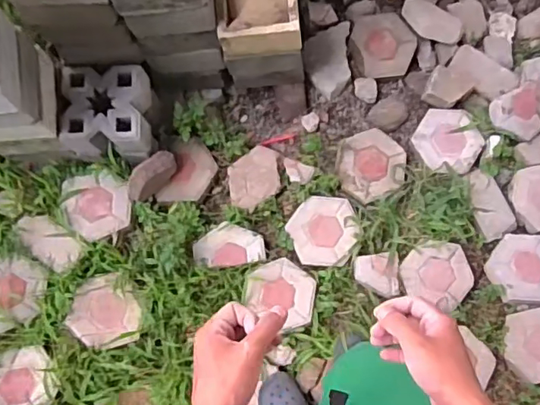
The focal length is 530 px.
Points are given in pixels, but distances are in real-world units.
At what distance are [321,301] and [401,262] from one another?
0.824ft

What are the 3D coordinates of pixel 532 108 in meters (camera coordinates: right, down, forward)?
(0.769, -0.273, 1.498)

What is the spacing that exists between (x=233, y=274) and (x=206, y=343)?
986mm

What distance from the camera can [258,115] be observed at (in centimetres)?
163.7

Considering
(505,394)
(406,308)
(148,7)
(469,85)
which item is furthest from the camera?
(469,85)

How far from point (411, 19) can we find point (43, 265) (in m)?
1.26

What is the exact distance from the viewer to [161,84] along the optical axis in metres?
1.56

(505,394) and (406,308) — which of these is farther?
(505,394)

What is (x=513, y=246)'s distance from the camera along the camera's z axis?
147.9 cm

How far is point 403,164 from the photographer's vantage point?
151.0cm

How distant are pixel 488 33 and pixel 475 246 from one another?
0.66m

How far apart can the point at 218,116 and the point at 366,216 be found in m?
0.51

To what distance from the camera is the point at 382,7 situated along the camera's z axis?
1.67 m

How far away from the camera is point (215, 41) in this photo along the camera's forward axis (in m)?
1.35

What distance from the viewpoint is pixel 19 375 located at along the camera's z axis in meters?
1.39

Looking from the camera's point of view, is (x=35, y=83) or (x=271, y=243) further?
(x=271, y=243)

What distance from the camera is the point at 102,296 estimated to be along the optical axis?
57.04 inches

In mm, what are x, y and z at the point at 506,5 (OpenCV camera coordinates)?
(753, -618, 1661)

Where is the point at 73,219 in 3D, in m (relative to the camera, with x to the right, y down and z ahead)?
(-0.524, 0.053, 1.508)

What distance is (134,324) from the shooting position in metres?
1.41

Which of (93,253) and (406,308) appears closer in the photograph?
(406,308)

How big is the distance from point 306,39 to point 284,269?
68.3 cm

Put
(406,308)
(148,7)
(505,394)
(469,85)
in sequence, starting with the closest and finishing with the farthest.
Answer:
(406,308)
(148,7)
(505,394)
(469,85)
